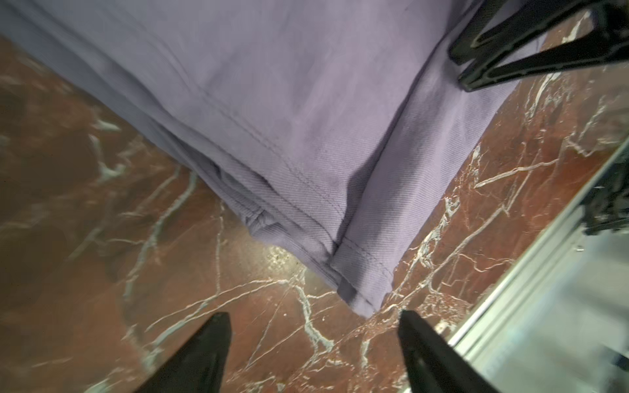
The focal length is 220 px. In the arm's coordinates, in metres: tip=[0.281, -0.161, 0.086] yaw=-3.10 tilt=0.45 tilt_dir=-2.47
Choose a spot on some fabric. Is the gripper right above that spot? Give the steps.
Fabric: pixel (280, 93)
Going straight down, the gripper lands at: (278, 248)
Gap right in the image: about 0.001 m
Gap up in the image: about 0.096 m
Image right, in the arm's axes = (cos(yaw), sin(yaw)) = (cos(-3.10), sin(-3.10)) = (-0.999, -0.042)
Image up, in the arm's axes = (-sin(yaw), cos(yaw)) = (0.042, -0.999)
Move = gap right * image right + gap up * image up = 0.001 * (-0.999, -0.042) + 0.096 * (0.042, -0.999) = (0.003, -0.096) m
Goal = tip + move = (0.281, -0.161) + (0.003, -0.096) = (0.284, -0.257) m
Distance to move = sqrt(0.003^2 + (-0.096)^2) = 0.096 m
Lined up (within 0.02 m)? 0.096 >= 0.02, so no
